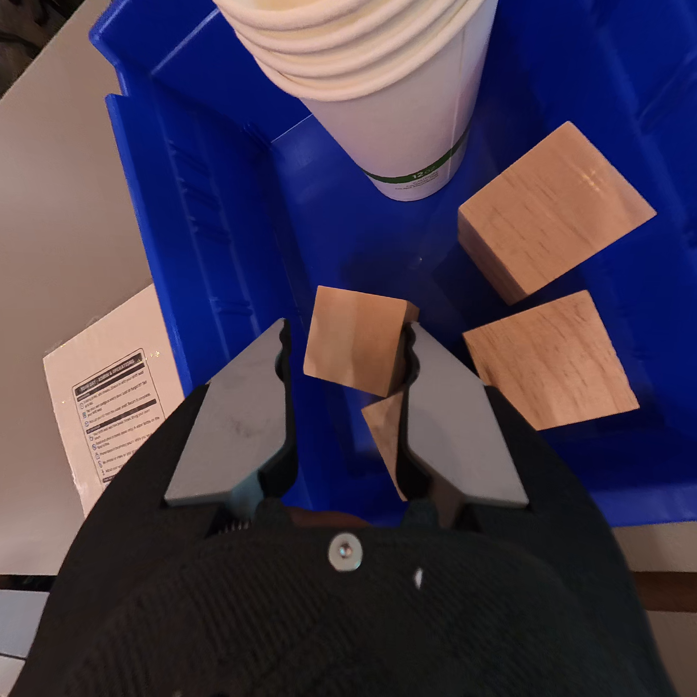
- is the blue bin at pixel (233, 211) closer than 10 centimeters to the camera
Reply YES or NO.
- NO
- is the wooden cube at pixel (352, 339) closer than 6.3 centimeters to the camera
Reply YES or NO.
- NO
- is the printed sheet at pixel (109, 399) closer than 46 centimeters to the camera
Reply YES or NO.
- YES
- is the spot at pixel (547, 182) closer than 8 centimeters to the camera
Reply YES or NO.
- NO
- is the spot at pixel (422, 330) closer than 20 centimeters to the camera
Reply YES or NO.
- YES
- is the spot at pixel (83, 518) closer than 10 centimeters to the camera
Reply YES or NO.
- NO
